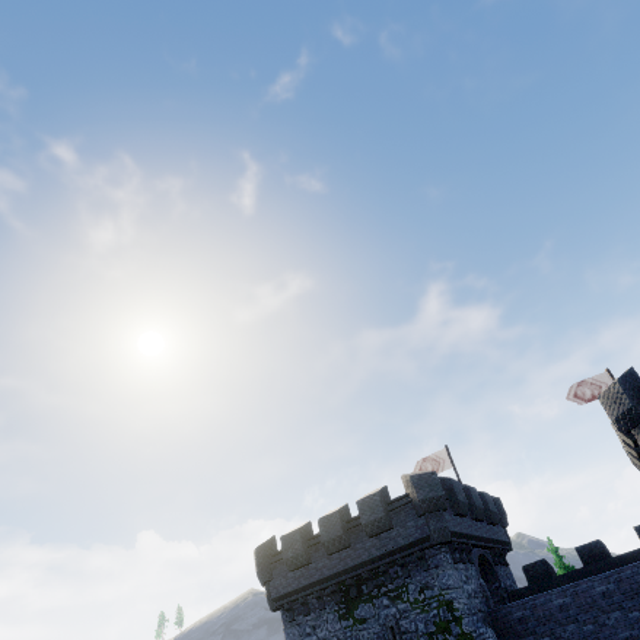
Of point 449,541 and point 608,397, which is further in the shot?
point 449,541

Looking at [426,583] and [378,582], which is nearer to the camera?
[426,583]

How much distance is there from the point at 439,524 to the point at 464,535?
256 centimetres

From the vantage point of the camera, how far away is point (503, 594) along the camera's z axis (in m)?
23.2

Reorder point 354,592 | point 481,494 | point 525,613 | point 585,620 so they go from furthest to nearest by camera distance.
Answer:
point 481,494 → point 354,592 → point 525,613 → point 585,620

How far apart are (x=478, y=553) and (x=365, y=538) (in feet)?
21.1

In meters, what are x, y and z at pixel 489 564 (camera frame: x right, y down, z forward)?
(9.26, 13.48, 23.98)

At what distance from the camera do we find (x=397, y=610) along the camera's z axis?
793 inches

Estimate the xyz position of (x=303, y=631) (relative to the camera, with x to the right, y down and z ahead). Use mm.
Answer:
(-754, 15828, 22383)

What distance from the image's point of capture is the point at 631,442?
63.1 ft

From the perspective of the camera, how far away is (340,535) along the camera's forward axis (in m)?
22.4

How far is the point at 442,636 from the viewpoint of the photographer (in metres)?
18.6

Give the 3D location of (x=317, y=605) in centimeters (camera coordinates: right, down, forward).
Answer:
(-9, 1458, 2255)

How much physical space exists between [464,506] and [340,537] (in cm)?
648

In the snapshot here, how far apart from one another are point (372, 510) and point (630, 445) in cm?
1271

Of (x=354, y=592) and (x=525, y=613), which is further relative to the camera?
(x=354, y=592)

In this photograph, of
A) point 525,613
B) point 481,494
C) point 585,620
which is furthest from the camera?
point 481,494

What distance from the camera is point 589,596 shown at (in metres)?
18.3

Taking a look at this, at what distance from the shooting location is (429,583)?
65.0 feet

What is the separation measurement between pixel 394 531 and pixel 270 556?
25.6 ft

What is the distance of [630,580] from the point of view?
17.7m

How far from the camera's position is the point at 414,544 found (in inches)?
808

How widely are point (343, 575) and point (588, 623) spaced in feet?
35.5
